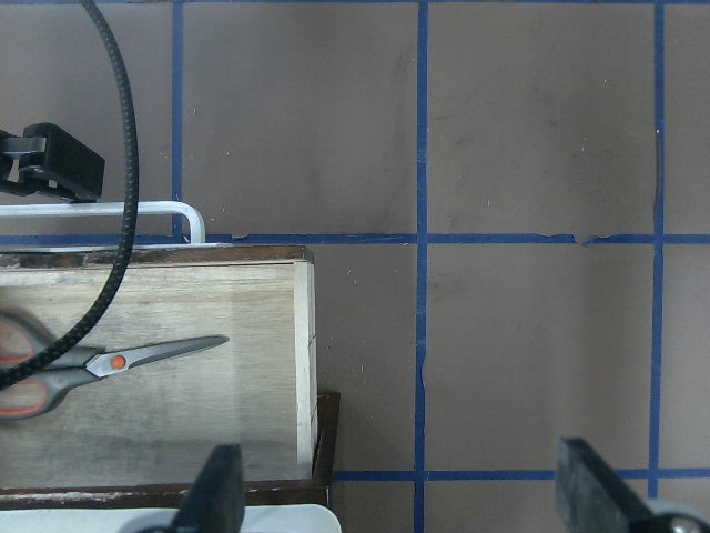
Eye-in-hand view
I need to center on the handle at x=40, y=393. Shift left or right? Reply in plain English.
Left.
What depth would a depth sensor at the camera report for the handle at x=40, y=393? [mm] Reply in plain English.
Looks like 381 millimeters.
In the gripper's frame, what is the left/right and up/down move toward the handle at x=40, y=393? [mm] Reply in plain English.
You'd move 249 millimeters to the left and 58 millimeters down.
